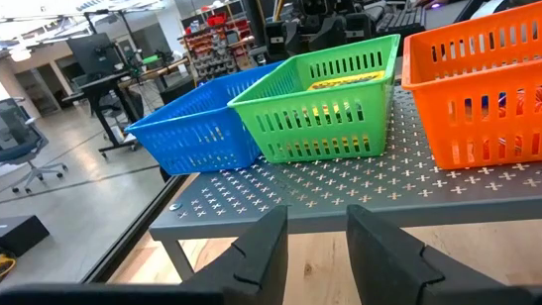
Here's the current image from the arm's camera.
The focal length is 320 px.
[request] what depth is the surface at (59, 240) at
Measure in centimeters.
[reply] 266.3 centimeters
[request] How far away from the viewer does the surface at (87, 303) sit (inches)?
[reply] 1.4 inches
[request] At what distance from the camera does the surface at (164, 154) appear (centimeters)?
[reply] 29.4 centimeters
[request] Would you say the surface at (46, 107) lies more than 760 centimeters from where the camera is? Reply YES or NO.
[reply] NO
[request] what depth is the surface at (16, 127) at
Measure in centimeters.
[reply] 428.6 centimeters
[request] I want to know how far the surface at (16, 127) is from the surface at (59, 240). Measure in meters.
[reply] 2.479 meters
